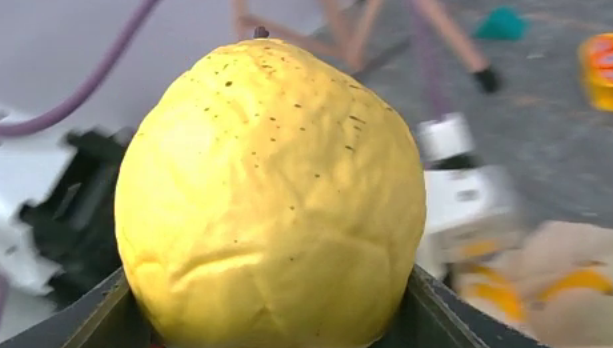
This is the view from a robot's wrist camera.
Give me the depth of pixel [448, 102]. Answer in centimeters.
about 58.0 centimeters
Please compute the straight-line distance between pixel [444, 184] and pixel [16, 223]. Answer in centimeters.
about 21.1 centimeters
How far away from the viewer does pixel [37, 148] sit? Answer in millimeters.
about 294 millimeters
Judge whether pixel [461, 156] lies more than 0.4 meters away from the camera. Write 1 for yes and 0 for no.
0
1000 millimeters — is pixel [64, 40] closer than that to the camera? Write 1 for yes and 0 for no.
1
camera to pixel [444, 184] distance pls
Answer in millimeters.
about 280 millimeters
